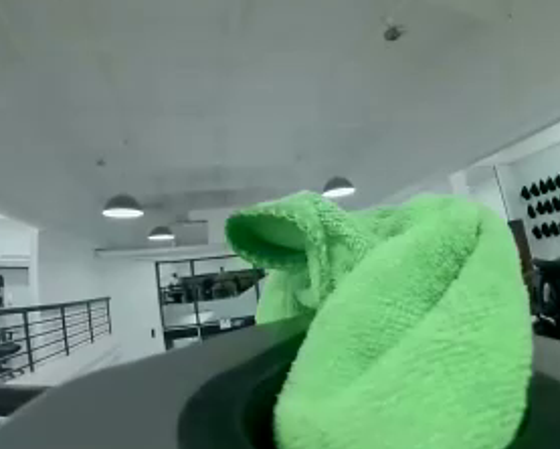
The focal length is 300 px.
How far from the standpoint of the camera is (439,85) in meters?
3.566

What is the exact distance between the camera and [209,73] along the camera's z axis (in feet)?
11.885

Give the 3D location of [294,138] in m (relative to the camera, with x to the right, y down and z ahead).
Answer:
(0.215, -1.528, 5.394)

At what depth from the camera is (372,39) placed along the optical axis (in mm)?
2993

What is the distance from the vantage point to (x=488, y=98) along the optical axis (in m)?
2.847

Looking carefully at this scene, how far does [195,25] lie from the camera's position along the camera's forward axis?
2.812m

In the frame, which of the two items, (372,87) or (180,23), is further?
(372,87)

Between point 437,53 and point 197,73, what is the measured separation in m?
3.160

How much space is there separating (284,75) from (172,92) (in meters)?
1.511

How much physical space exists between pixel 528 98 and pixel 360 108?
2634mm

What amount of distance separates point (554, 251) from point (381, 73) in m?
4.452

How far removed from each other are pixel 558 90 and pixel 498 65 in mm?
840

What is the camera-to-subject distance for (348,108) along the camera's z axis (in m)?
4.520

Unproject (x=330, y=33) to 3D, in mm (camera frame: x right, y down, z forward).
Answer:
(465, -2099, 2930)

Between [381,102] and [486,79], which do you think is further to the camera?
[381,102]

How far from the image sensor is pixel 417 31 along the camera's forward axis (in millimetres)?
2818

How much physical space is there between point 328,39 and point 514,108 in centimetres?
232.5

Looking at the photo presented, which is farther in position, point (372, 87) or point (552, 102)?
point (372, 87)

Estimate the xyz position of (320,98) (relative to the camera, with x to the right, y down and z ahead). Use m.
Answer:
(0.538, -1.856, 4.244)

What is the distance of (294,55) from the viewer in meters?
3.315

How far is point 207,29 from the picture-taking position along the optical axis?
2874 mm
